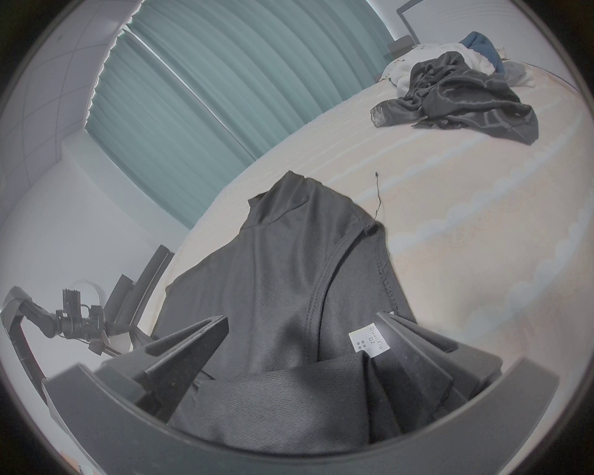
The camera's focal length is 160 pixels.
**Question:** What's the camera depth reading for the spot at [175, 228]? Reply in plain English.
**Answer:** It's roughly 2.116 m from the lens.

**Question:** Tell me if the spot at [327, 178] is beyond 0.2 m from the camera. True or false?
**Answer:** true

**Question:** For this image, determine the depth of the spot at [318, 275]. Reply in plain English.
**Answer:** About 0.137 m.

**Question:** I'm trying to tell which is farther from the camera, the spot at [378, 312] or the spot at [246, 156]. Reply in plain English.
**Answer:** The spot at [246, 156] is deeper.

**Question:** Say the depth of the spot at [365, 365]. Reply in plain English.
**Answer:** It's 0.069 m away.

